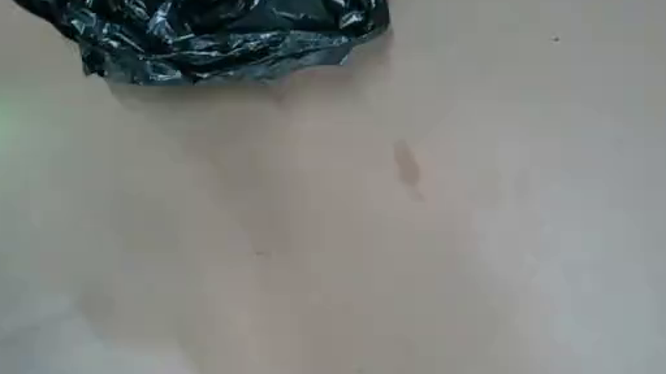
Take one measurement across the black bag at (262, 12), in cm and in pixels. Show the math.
True span ≈ 34.4 cm
Opposite edges: (31, 12), (388, 12)
Apparent span = 388 − 31 = 357 px
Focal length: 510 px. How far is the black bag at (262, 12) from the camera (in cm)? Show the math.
Depth = focal length × true span / apparent span = 510 × 34.4 / 357 = 49.1 cm
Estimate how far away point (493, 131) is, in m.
0.539
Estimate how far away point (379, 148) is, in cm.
56.0
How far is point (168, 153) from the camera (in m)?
0.590
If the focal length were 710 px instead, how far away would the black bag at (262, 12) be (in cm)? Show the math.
Depth = focal length × true span / apparent span = 710 × 34.4 / 357 = 68.4 cm
